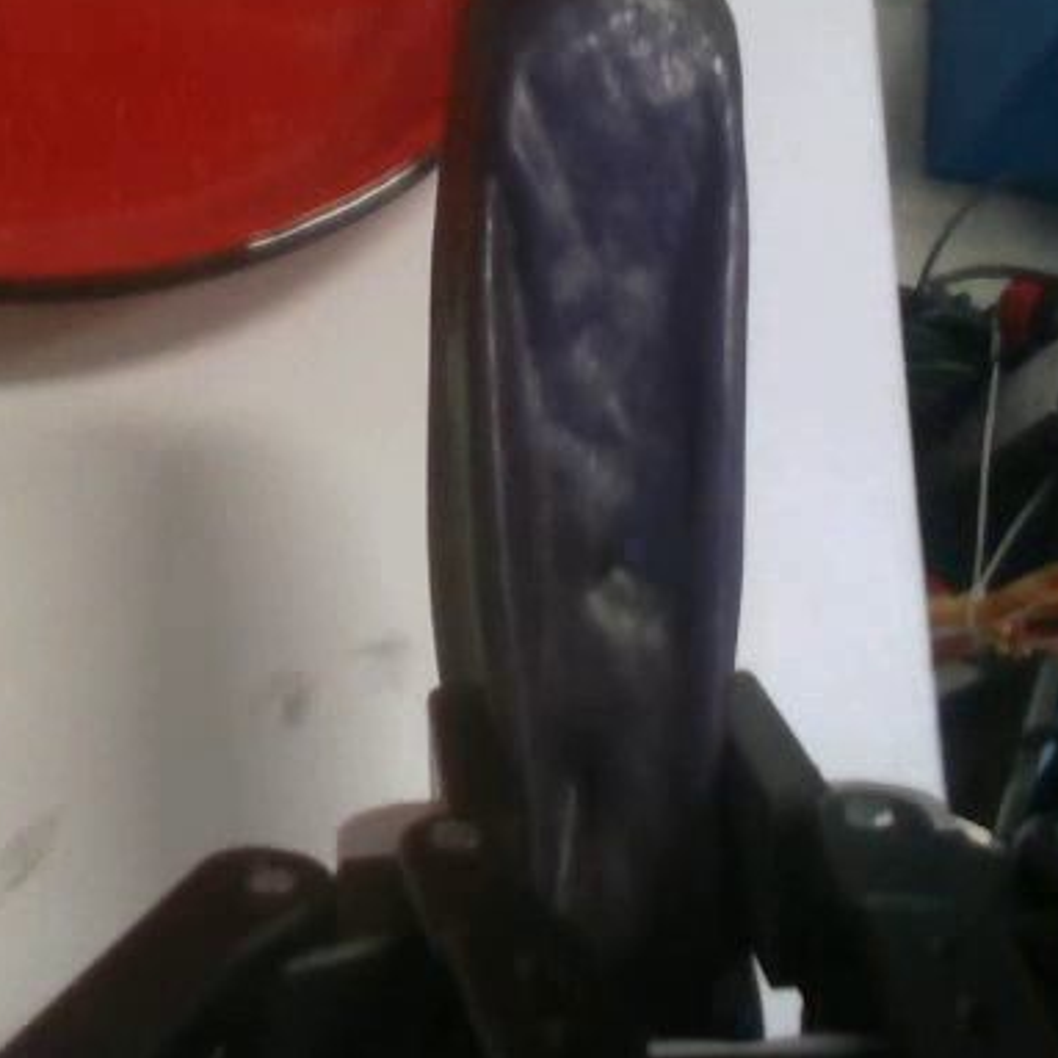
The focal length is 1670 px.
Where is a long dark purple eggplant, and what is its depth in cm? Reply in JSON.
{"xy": [589, 238], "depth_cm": 16.8}
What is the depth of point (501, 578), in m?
0.167
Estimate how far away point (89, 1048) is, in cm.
11.0
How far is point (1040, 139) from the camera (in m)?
1.007
